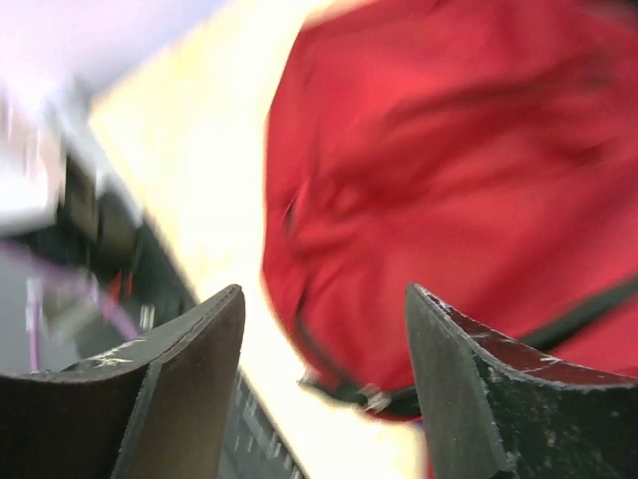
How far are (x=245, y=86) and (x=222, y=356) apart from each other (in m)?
0.439

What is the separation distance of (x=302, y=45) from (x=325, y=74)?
64 mm

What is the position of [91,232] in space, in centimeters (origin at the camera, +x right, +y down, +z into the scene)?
(-20.2, -1.2, 33.4)

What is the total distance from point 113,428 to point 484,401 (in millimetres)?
64

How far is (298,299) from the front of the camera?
32.0cm

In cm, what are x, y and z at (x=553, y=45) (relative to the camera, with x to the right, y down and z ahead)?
(17.9, -15.8, 30.6)

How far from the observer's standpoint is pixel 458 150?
0.316 metres

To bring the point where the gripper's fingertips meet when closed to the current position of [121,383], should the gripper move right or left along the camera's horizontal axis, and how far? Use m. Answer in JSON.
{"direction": "left", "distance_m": 0.031}

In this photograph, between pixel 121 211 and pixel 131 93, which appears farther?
pixel 131 93

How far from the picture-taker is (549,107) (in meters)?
0.295

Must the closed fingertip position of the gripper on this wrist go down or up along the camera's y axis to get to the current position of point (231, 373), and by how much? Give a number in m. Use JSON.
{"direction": "down", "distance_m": 0.024}

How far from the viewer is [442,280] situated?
305mm

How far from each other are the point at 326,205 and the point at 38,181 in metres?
0.214

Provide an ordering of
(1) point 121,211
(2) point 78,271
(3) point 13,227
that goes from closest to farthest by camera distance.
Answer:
(3) point 13,227, (2) point 78,271, (1) point 121,211

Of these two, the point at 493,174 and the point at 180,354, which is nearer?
the point at 180,354

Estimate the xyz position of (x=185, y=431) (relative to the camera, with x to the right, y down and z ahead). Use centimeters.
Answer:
(-3.2, 4.2, 8.8)

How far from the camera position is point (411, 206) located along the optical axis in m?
0.331

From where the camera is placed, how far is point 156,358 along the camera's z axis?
3.06 inches

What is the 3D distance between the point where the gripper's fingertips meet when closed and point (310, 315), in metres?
0.152

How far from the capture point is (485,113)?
0.306 metres

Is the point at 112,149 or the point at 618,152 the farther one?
the point at 112,149

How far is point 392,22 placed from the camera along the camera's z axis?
0.378 metres

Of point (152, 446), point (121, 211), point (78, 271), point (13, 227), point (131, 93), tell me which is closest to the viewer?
point (152, 446)

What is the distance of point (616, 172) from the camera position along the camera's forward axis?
0.281 metres

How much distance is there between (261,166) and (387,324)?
0.772 feet

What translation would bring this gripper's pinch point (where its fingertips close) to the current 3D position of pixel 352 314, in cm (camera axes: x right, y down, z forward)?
(2.1, 3.4, 14.9)

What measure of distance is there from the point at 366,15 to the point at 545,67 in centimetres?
18.5
